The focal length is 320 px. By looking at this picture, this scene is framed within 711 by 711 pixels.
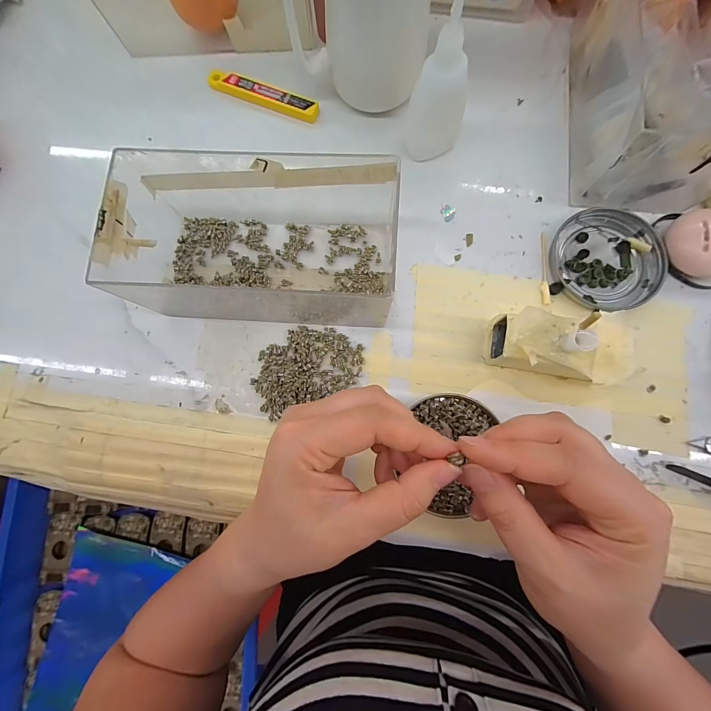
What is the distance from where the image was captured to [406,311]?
9.64 inches

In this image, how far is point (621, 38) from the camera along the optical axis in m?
0.214

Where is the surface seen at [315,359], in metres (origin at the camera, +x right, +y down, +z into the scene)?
(-0.030, 0.003, 0.239)

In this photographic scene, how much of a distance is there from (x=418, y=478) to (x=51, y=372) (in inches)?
11.49

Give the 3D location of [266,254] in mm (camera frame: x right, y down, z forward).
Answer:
(-71, -80, 254)

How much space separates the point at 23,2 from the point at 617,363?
613mm

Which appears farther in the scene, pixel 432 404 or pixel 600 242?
pixel 600 242

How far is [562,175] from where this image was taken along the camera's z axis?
0.844 feet

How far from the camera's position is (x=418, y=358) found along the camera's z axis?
239 mm

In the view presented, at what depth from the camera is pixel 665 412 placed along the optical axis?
225 millimetres

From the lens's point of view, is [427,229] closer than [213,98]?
Yes

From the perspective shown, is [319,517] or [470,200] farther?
[470,200]

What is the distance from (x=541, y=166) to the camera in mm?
262

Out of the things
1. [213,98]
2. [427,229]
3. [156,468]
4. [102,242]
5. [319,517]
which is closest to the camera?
[319,517]

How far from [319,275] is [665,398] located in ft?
0.872

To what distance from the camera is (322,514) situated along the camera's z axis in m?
0.147

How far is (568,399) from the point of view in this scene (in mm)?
229

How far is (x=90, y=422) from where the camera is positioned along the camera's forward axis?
0.778ft

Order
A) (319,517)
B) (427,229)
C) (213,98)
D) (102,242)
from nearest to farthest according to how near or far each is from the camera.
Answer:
(319,517), (102,242), (427,229), (213,98)

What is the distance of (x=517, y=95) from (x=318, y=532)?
0.363 metres

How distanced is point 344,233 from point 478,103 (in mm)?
166

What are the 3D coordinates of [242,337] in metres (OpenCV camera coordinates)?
(-0.087, -0.014, 0.247)

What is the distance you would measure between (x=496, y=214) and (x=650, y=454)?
0.205 metres
